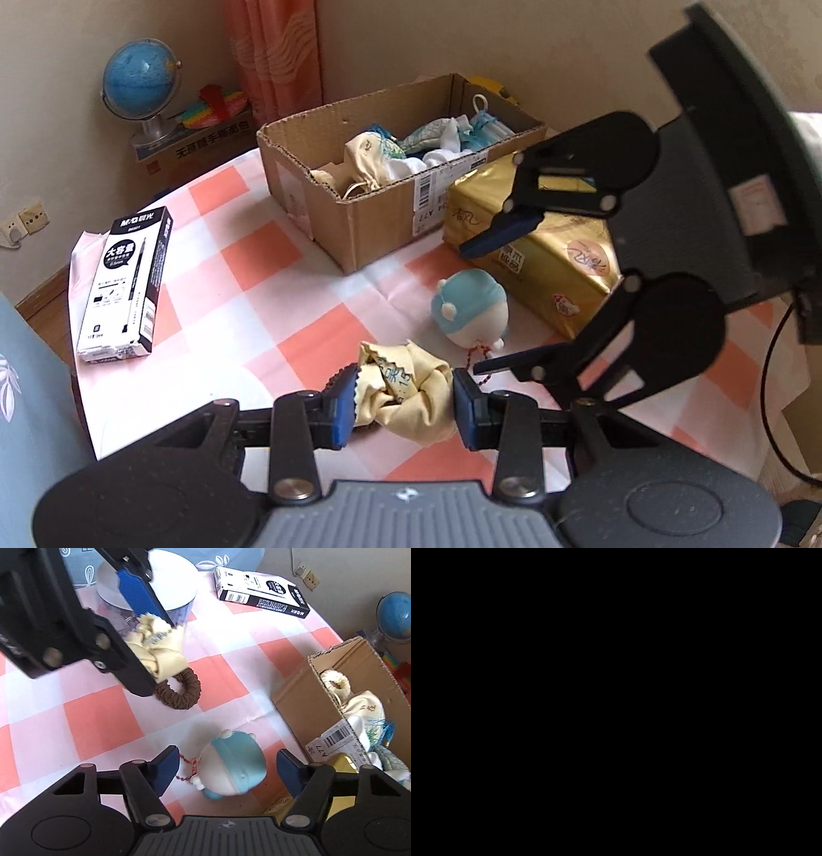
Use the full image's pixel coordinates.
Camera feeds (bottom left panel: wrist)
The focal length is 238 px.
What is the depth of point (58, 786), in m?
0.064
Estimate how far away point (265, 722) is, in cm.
22.9
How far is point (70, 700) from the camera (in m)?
0.170
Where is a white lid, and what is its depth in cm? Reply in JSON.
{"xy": [173, 584], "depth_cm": 18.5}
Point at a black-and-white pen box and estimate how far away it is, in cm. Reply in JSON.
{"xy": [262, 593], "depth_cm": 32.3}
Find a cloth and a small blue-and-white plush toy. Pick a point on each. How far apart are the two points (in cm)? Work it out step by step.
Cloth: at (163, 660), depth ≈ 12.9 cm
Small blue-and-white plush toy: at (233, 765), depth ≈ 14.6 cm
Offset across the image ≈ 7.5 cm
Depth offset = 14.6 − 12.9 = 1.7 cm
Straight-line distance = √(offset across the image² + depth offset²) = √(7.5² + 1.7²) = 7.7 cm
